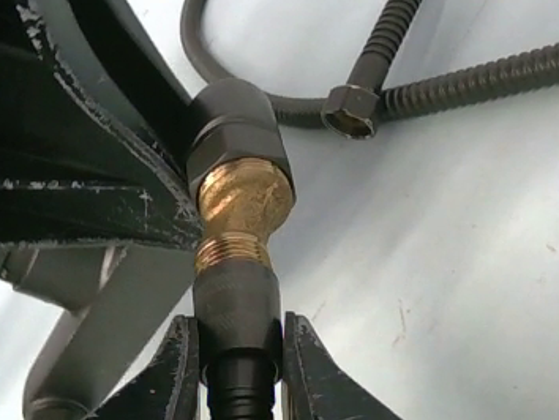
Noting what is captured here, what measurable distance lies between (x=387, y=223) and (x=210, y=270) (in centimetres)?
11.9

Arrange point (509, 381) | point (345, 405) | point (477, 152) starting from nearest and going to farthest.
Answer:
1. point (345, 405)
2. point (509, 381)
3. point (477, 152)

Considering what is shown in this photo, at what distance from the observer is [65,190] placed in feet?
0.562

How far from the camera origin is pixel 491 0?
0.890 feet

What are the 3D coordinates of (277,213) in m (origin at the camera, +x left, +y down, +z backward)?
(0.001, 0.001, -0.167)

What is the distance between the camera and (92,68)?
0.151 meters

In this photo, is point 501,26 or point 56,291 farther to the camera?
point 501,26

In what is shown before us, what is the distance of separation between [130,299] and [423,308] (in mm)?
104

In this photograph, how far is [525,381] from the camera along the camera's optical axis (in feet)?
0.599

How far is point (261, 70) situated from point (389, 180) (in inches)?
5.54

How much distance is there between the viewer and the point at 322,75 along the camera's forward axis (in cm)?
32.5

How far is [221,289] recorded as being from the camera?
14.0 centimetres

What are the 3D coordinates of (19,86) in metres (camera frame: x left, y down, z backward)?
(0.063, -0.030, -0.149)

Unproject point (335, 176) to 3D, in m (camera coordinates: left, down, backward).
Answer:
(-0.025, -0.015, -0.282)

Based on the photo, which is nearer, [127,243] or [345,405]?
[345,405]

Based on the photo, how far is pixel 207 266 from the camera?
14.8cm

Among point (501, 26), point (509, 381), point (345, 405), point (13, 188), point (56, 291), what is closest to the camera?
point (345, 405)

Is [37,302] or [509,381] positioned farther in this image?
[37,302]

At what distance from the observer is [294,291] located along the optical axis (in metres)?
0.264

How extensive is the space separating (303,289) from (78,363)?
0.096 meters

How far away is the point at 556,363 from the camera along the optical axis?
180 mm
